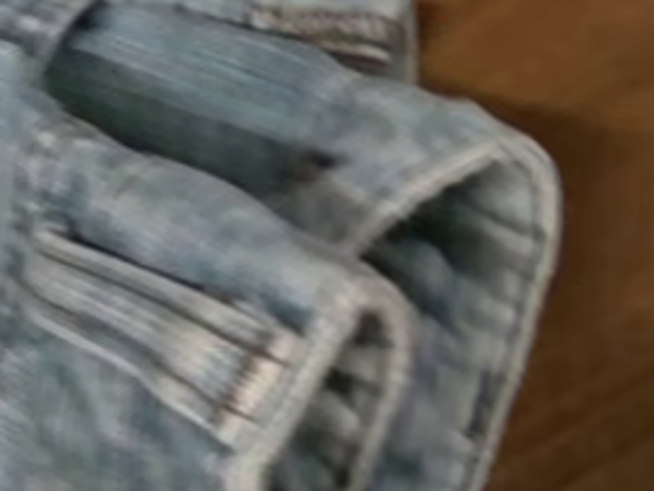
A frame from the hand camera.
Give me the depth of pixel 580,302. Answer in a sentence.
I'd estimate 191 mm.
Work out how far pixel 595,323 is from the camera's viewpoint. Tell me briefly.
Estimated at 190 mm.
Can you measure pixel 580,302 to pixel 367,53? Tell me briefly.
Roughly 74 mm in a straight line.
